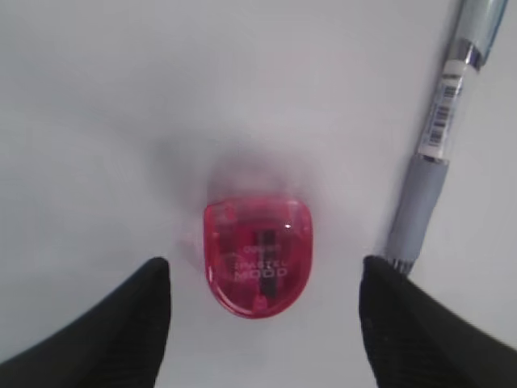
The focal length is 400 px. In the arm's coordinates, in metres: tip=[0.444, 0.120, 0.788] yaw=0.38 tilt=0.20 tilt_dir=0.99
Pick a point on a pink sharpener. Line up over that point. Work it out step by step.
Pink sharpener: pixel (258, 257)
Spot straight below the gripper: (260, 267)
Gap right in the picture ≈ 0.000 m
Gap up in the picture ≈ 0.004 m
Picture right, in the arm's axes = (cos(yaw), sin(yaw)) = (cos(0.38), sin(0.38)) = (0.929, 0.371)
Picture up, in the arm's axes = (-sin(yaw), cos(yaw)) = (-0.371, 0.929)
Move = gap right * picture right + gap up * picture up = 0.000 * (0.929, 0.371) + 0.004 * (-0.371, 0.929) = (-0.001, 0.004) m
Goal = tip + move = (0.444, 0.120) + (-0.001, 0.004) = (0.443, 0.124) m
Length of the move = sqrt((-0.001)^2 + 0.004^2) = 0.004 m
Lined up before moving (within 0.02 m)? 0.004 < 0.02, so yes
